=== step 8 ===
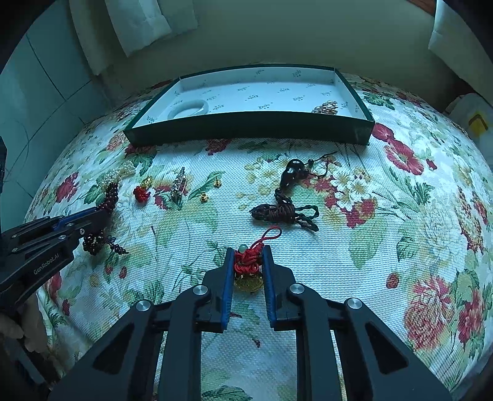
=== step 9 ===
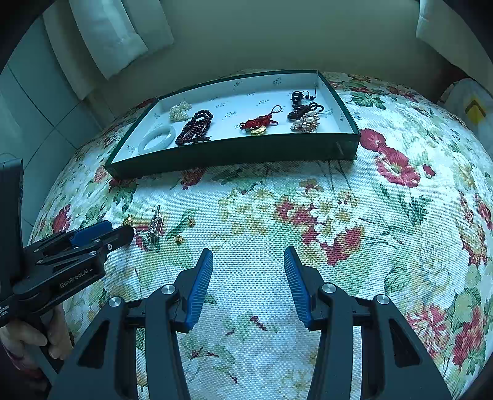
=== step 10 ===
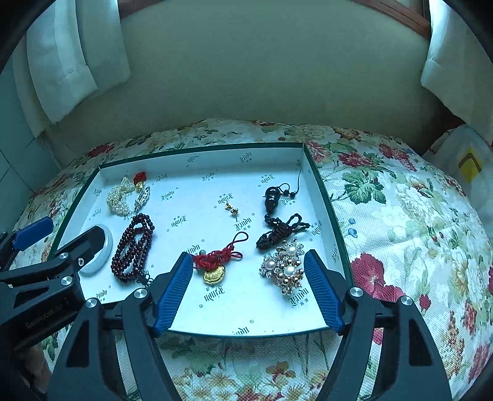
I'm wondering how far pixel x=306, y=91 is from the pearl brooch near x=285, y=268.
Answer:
41.7 centimeters.
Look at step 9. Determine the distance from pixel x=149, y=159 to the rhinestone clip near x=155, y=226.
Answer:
8.5 centimeters.
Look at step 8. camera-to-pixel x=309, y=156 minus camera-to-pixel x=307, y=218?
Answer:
4.4 centimeters.
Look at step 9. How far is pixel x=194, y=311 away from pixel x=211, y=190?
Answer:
13.6 centimeters.
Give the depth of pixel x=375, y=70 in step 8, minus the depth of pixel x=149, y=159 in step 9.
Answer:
17.6 centimeters.
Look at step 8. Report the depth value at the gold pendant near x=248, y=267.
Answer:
11.6 centimeters.
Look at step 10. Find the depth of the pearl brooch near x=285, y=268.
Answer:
14.2 centimeters.
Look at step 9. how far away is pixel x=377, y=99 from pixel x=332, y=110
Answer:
13.7 centimeters.
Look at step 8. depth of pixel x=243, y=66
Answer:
30.0 centimeters.
